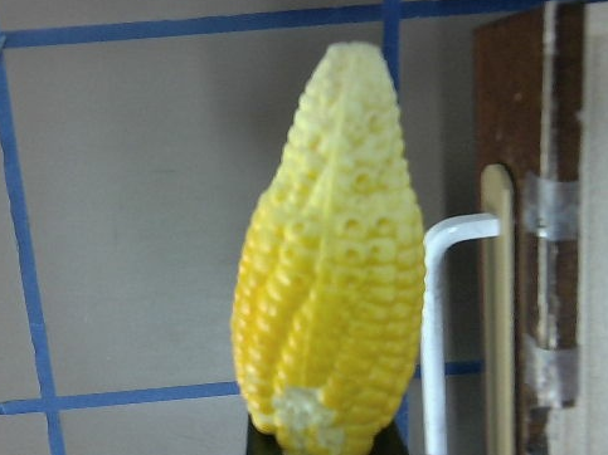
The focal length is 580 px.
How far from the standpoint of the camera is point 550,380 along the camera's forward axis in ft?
0.769

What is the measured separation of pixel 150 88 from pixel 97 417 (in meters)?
0.232

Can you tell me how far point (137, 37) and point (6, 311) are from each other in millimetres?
202

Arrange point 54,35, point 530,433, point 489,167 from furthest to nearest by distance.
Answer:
point 54,35, point 489,167, point 530,433

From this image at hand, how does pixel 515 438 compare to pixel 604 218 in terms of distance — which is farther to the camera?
pixel 604 218

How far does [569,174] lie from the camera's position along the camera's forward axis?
207 mm

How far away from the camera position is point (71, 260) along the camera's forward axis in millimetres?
379

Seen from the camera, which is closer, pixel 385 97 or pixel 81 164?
pixel 385 97

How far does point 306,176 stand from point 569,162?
12.5 cm

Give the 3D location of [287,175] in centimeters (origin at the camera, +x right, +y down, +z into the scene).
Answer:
(-0.4, -1.1, 12.4)

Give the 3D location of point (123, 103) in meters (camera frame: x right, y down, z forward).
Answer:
(-0.113, -0.078, 0.361)

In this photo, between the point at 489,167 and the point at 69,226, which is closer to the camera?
the point at 489,167

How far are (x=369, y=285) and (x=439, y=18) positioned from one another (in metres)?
0.292

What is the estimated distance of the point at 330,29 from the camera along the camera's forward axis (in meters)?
0.362

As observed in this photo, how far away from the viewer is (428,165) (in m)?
0.387

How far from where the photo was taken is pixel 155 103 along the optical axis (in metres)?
0.363

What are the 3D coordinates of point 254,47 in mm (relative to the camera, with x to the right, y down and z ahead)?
(-31, -112, 360)

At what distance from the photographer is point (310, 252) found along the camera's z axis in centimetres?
12.0

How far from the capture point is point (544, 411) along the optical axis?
243 mm

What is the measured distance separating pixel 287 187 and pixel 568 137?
124 millimetres

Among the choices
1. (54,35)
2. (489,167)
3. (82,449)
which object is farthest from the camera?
(82,449)

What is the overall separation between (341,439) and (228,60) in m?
0.282

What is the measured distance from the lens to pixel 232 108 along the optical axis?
0.368 m
